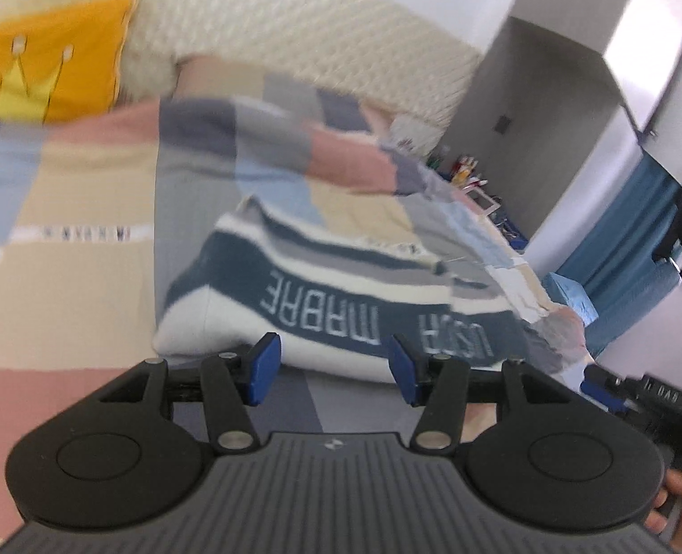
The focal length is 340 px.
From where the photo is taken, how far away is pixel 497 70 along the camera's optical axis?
41.78 inches

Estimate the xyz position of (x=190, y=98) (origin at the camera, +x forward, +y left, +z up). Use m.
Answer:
(0.641, 0.345, 0.407)

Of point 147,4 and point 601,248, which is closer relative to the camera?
point 147,4

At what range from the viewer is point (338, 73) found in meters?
0.886

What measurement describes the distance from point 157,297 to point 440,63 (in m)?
1.133

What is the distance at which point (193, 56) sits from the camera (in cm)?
68.1

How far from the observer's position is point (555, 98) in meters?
1.123

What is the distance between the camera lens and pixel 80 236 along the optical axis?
39.9 centimetres

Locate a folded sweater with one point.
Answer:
(336,286)

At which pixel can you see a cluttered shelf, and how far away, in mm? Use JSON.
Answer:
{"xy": [466, 170], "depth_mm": 1402}

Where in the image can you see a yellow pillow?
(54, 58)

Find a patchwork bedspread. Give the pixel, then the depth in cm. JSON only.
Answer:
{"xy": [67, 273], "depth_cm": 35.3}

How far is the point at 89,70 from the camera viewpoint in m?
0.490

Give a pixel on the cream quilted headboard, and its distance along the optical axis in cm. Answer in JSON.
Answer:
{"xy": [314, 40], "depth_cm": 78.4}

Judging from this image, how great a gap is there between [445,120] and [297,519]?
1357 mm

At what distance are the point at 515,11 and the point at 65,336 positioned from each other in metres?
1.593

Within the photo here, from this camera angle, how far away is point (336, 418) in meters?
0.393

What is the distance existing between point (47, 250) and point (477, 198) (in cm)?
152.1

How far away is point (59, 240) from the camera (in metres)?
0.372

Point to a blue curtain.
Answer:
(628, 232)

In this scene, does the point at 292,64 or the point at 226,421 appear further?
the point at 292,64

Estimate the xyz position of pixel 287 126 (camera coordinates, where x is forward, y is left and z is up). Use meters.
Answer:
(0.697, 0.118, 0.335)

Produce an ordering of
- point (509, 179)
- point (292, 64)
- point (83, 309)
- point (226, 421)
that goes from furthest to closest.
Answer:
point (509, 179)
point (292, 64)
point (83, 309)
point (226, 421)
